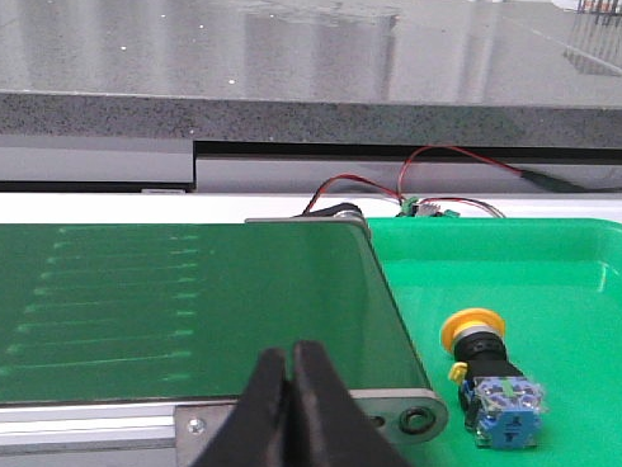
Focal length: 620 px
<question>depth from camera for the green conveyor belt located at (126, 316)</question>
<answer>about 301 mm</answer>
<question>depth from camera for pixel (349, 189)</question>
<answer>about 586 mm</answer>
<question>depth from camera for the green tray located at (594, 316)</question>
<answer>about 440 mm</answer>
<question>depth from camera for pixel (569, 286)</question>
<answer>about 472 mm</answer>
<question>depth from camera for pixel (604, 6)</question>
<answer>about 1054 mm</answer>
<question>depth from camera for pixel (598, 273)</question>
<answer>about 489 mm</answer>
